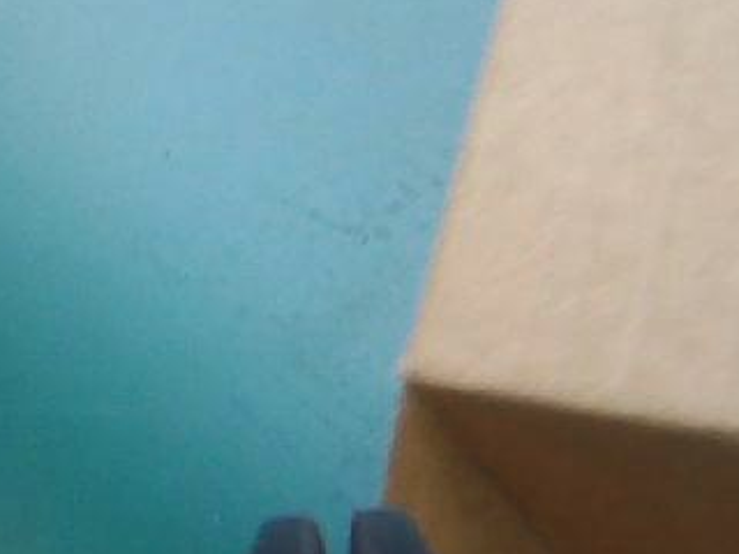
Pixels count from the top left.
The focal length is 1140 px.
- Tell me the distance between the camera and point (31, 114).
- From the viewpoint of this photo, point (31, 114) is 19.6 in away.
- What is the distance between point (65, 271) and point (465, 61), measured point to point?
- The distance separating point (65, 271) and point (465, 61) is roughly 7.2 in.
- What depth would a depth sensor at the camera report for point (400, 181)?
- In camera coordinates, point (400, 181) has a depth of 17.2 in.
- Point (282, 432) is less than 8 in from camera, true?
- no
- Report the depth value at point (81, 506).
- From the look of it, point (81, 506) is 17.1 in from the camera.
- Range to point (285, 190)?
- Point (285, 190) is at a depth of 17.7 in.
- How far back from the lens is point (65, 271)?
- From the look of it, point (65, 271) is 18.4 in from the camera.
